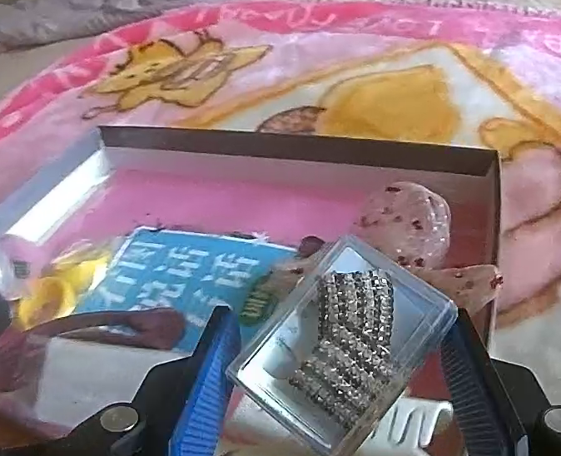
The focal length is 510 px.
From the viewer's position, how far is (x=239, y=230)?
0.316 m

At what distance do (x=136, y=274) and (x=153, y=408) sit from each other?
0.732 ft

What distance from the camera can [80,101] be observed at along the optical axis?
0.549 metres

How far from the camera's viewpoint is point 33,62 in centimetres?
82.1

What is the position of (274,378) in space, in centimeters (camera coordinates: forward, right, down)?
(10.3, -0.2, 3.1)

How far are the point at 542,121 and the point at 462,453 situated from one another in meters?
0.313

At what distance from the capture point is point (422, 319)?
3.99 inches

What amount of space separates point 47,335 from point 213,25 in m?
0.522

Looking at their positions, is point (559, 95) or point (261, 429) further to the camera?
point (559, 95)

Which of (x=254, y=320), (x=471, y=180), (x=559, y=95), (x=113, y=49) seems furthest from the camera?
(x=113, y=49)

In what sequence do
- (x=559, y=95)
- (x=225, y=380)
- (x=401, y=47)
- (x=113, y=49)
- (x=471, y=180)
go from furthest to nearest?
(x=113, y=49) → (x=401, y=47) → (x=559, y=95) → (x=471, y=180) → (x=225, y=380)

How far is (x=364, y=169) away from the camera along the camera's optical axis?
318mm

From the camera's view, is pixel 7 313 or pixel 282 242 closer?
pixel 7 313

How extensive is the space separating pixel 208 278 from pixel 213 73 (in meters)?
0.323

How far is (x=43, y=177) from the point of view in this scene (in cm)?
35.0

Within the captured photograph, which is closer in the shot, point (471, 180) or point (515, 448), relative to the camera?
point (515, 448)

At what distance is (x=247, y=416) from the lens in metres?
0.171

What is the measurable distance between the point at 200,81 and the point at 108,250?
291mm

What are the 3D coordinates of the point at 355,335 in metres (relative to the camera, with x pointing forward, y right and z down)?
(0.102, 0.015, 0.022)

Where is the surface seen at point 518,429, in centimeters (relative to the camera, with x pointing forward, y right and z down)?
(6.8, 3.5, 3.2)

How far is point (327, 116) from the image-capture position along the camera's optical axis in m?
0.418

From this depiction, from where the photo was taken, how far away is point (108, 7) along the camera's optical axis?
87.2cm

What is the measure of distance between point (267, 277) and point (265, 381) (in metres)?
0.172
